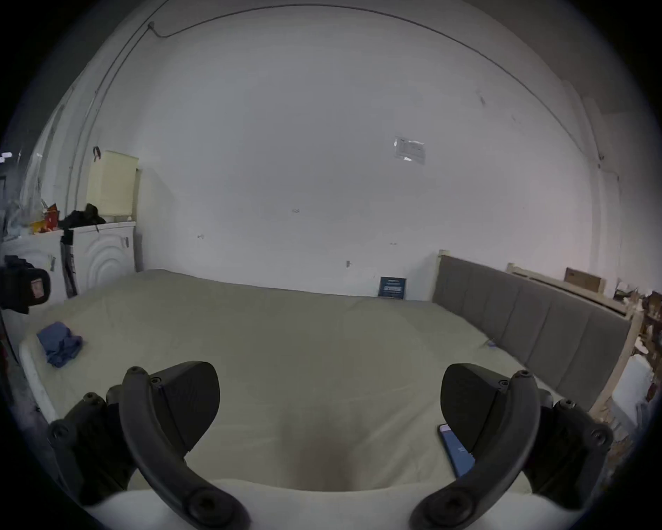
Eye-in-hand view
**What's the range from the camera to the surface at <394, 221> in inches?**
It's 46.9 in away.

**how far away is the surface at <347, 144> from the camera in this shot
(in inches)**
Maybe 42.7 in.

**Depth reading at the surface at <385, 215> in inches?**
That's 46.5 in.

